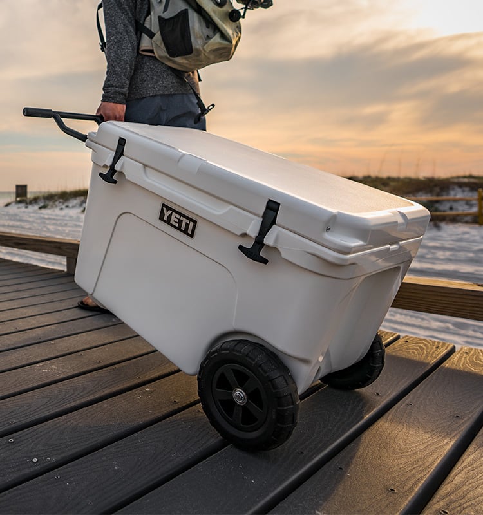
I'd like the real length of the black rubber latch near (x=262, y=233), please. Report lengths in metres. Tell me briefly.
Estimated 0.13m.
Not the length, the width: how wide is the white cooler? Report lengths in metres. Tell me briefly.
The white cooler: about 0.71m.
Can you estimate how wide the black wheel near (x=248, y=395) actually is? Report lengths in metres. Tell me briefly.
0.25m or so.
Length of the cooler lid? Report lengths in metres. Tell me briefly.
Looks like 0.77m.
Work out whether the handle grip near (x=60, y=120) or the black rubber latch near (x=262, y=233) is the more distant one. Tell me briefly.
Looks like the handle grip.
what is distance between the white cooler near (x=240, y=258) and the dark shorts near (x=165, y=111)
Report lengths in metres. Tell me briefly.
Roughly 0.95m in a straight line.
